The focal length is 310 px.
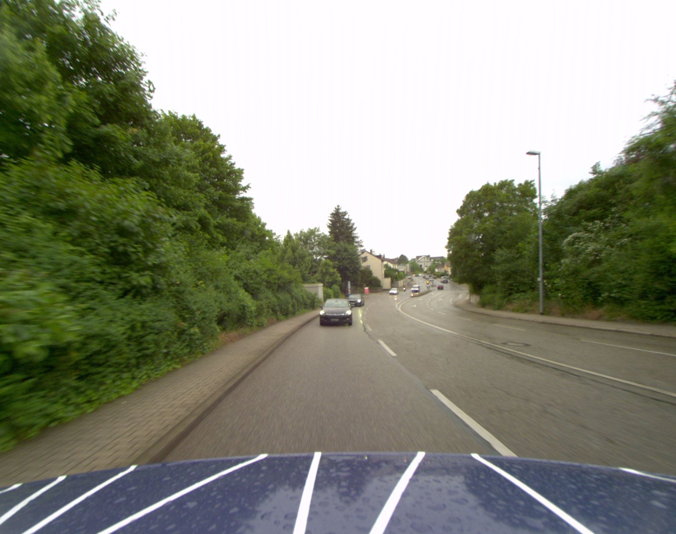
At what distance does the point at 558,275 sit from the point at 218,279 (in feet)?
64.3

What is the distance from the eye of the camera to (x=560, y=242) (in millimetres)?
18532

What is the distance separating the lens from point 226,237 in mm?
22417

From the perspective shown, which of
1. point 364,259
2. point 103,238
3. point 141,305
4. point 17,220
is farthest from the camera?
point 364,259

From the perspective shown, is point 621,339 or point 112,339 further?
point 621,339

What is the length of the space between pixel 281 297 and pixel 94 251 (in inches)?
545

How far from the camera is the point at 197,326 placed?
7.42 m

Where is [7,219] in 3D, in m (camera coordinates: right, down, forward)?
(-5.41, -0.77, 4.75)

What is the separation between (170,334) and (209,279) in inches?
181

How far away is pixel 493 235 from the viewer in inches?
1317

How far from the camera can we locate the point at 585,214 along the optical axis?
21.2 metres

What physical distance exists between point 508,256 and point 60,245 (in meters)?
28.4

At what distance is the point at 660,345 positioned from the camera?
962cm

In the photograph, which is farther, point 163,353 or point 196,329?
point 196,329

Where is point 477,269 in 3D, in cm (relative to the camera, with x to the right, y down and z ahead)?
(1438, 40, 3311)

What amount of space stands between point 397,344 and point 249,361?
16.1 ft

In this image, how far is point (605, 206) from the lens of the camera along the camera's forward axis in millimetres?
21433

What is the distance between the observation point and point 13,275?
3.86m

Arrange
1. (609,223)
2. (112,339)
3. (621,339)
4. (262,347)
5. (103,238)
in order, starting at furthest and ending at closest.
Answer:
1. (609,223)
2. (621,339)
3. (262,347)
4. (103,238)
5. (112,339)

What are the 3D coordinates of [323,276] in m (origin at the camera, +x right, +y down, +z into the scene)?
(-2.68, 1.85, 50.98)

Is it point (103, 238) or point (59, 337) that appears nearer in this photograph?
point (59, 337)

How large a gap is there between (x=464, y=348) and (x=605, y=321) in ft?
35.9

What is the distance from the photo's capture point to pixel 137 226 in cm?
590
